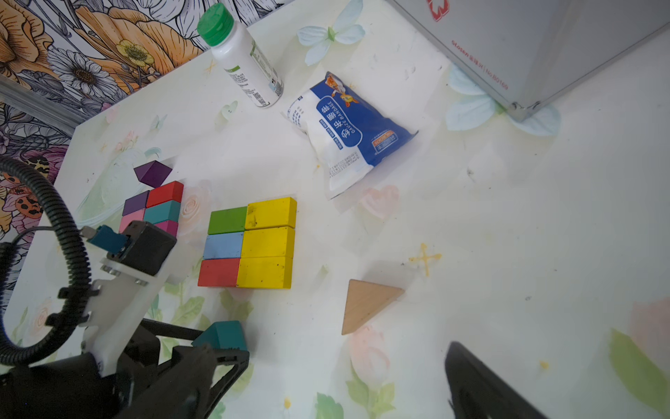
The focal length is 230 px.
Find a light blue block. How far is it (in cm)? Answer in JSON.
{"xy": [222, 245], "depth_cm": 28.3}
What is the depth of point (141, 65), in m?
0.544
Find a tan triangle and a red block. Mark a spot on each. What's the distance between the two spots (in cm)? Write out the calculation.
Tan triangle: pixel (368, 297), depth ≈ 18.4 cm
Red block: pixel (217, 271), depth ≈ 27.4 cm
Offset in the image plane ≈ 16.1 cm
Depth offset = 27.4 - 18.4 = 9.0 cm
Straight-line distance = sqrt(offset in the image plane^2 + depth offset^2) = sqrt(16.1^2 + 9.0^2) = 18.4 cm
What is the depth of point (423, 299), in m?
0.194
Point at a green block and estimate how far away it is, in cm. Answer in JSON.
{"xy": [226, 220], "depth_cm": 29.1}
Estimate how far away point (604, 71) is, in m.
0.187
